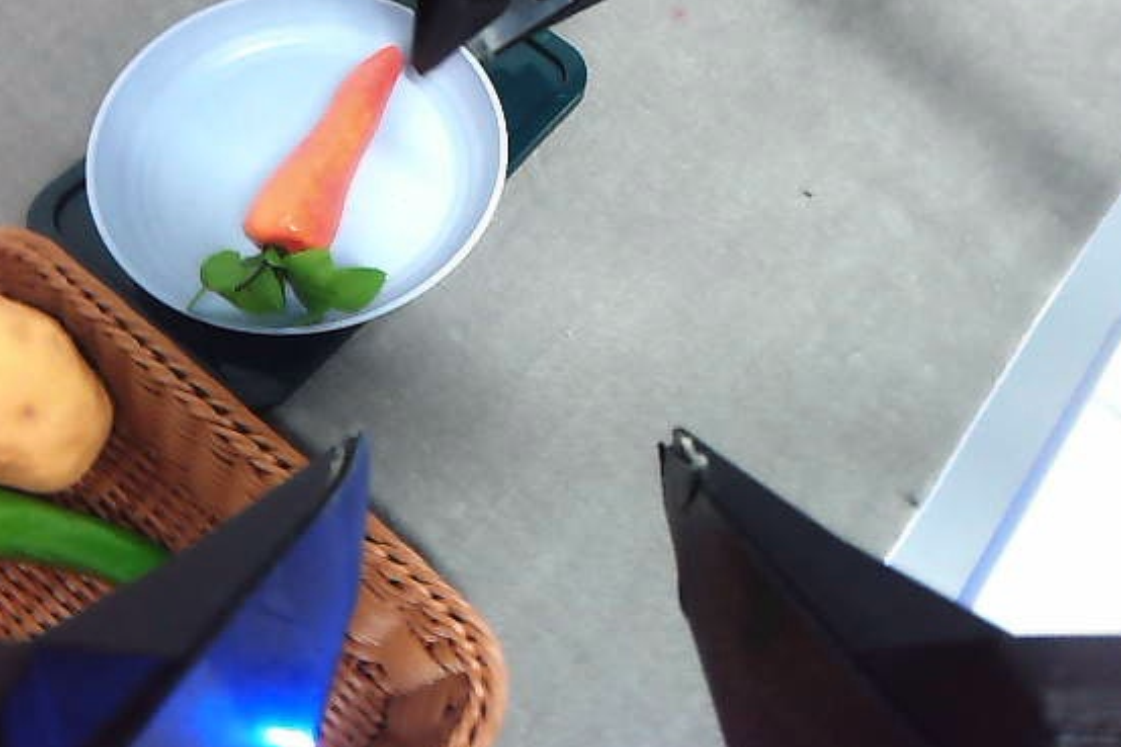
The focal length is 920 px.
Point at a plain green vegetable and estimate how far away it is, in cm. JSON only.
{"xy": [17, 525], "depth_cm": 35.4}
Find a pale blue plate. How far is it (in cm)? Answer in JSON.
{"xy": [181, 116], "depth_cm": 48.2}
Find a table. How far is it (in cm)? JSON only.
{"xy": [830, 156], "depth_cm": 50.7}
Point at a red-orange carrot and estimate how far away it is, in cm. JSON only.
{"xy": [324, 156], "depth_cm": 44.0}
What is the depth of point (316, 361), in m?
0.429
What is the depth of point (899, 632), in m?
0.078
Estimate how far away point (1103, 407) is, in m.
0.447
